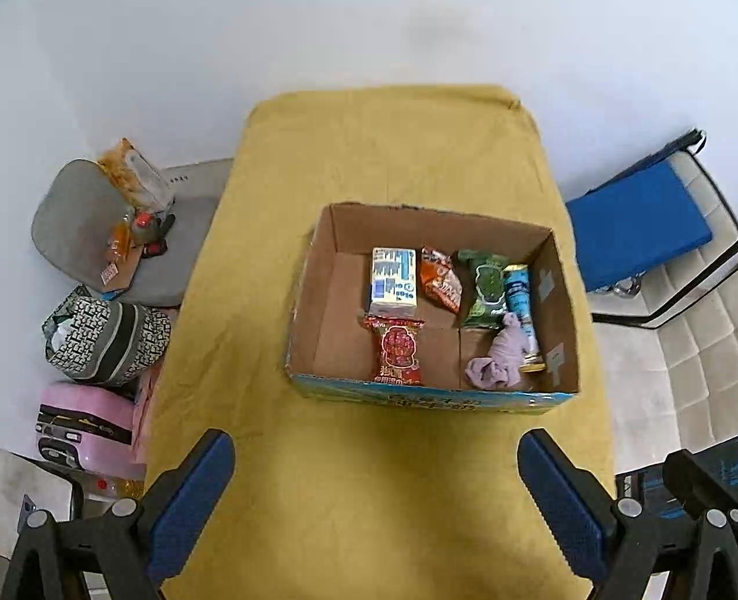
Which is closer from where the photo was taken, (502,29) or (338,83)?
(502,29)

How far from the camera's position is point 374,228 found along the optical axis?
504 millimetres

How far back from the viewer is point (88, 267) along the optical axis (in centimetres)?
85.0

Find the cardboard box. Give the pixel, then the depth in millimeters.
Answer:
(433, 396), 372 millimeters

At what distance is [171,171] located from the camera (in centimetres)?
98.6

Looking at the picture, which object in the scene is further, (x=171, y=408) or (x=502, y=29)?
(x=502, y=29)

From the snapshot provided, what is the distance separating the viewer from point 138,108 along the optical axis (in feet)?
2.501

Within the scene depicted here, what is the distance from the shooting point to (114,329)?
0.722 metres

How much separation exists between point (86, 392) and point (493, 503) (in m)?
0.940

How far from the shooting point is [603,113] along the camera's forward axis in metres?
0.706

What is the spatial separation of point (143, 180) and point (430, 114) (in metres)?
0.877

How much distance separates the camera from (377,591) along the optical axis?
0.318m

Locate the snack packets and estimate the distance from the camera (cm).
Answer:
(395, 288), 47.4 cm

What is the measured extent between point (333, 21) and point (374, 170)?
0.381 meters

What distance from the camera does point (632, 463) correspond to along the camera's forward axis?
62.3cm

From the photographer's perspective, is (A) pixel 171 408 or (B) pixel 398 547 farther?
(A) pixel 171 408

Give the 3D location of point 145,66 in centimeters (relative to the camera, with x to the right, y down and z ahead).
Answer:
(-58.2, -62.4, 65.2)

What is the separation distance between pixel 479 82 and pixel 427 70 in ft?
0.420

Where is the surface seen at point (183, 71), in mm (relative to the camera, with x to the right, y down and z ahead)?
(-473, -595, 688)
